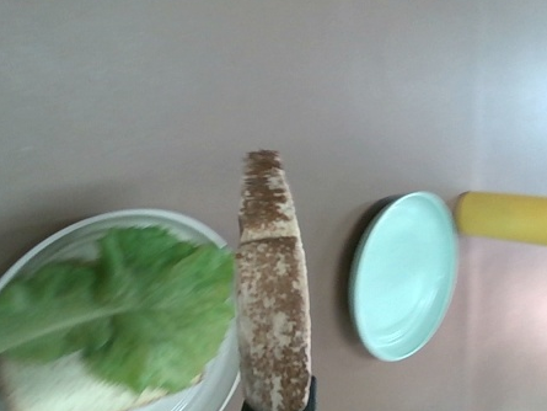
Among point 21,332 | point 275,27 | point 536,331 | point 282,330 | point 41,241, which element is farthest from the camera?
point 536,331

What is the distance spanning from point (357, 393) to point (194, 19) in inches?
17.05

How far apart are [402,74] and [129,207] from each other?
0.356 m

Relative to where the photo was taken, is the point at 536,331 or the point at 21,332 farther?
the point at 536,331

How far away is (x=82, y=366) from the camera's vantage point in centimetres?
32.3

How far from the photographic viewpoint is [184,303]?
0.355 meters

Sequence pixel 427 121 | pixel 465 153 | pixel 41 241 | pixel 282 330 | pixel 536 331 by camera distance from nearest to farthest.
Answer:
pixel 282 330
pixel 41 241
pixel 427 121
pixel 465 153
pixel 536 331

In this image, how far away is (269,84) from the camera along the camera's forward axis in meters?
0.425

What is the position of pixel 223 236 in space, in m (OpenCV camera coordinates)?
(-0.042, 0.027, 0.407)

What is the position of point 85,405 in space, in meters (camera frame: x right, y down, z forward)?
(-0.127, 0.135, 0.326)

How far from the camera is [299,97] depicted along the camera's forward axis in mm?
448

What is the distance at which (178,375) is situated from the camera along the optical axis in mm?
360

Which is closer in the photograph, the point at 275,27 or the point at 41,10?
the point at 41,10

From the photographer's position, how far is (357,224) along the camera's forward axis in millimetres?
520

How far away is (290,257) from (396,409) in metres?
0.559

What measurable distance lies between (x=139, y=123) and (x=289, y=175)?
0.151 metres

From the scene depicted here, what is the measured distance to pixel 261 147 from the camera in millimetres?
425

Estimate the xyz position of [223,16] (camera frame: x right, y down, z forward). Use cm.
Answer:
(-3.9, -15.0, 38.9)

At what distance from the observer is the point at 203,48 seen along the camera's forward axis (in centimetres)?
38.0

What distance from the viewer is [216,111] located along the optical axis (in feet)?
1.289

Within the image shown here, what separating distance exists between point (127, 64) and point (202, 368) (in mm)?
232

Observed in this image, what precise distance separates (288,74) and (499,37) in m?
0.436
